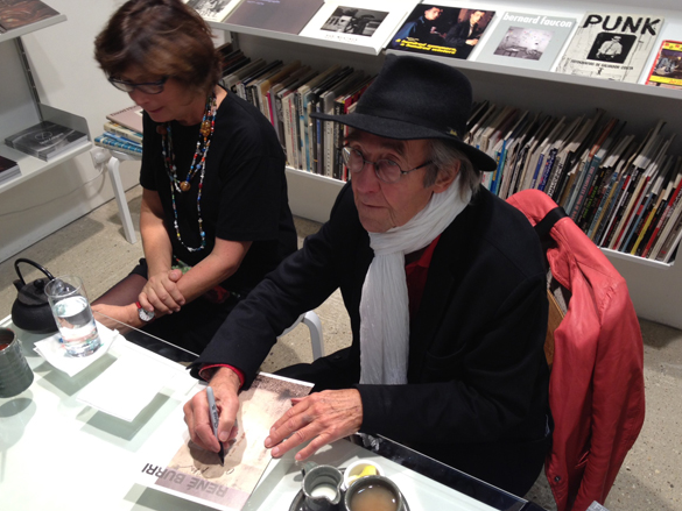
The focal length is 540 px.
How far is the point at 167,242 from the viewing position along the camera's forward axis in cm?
168

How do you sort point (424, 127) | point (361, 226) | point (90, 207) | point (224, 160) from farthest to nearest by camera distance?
point (90, 207), point (224, 160), point (361, 226), point (424, 127)

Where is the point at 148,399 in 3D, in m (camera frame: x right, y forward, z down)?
(-0.38, 1.05, 0.28)

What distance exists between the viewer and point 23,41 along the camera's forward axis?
2521mm

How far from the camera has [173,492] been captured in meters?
0.87

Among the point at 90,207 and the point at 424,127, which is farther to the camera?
the point at 90,207

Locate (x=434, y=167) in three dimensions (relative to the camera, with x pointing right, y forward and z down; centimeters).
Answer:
(17, 97, -16)

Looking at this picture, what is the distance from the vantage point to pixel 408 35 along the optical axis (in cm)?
203

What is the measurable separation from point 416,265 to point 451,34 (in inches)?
47.6

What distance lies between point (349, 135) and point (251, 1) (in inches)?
64.3

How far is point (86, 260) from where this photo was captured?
2.77m

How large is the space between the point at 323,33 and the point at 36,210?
1.82 metres

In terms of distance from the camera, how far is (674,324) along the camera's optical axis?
232cm

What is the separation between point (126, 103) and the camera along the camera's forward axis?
3.10m

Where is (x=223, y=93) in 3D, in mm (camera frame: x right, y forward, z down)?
(-332, 1515, -457)

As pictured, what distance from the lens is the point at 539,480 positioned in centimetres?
177

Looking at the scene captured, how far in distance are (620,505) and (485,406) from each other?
1.02 meters

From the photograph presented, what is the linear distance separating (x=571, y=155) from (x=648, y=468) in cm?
111

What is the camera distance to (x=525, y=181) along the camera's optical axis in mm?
2070

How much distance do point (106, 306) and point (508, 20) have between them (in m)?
1.68

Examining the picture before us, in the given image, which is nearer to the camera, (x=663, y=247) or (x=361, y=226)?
(x=361, y=226)

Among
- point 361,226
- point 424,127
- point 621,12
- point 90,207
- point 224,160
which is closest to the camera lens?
point 424,127
